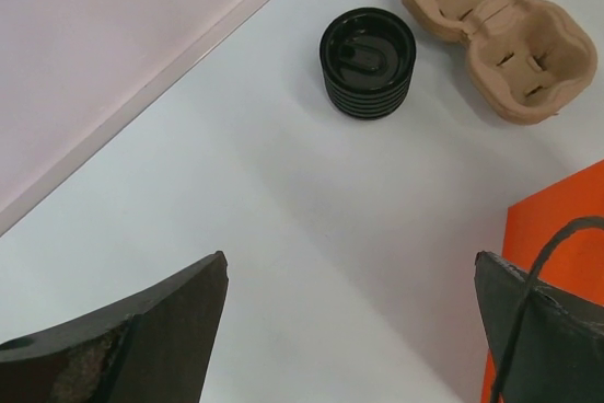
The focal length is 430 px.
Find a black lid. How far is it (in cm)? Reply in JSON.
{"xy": [368, 44], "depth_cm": 41.6}
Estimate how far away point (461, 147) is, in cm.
45.1
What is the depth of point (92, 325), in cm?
8.5
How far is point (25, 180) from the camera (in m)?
0.482
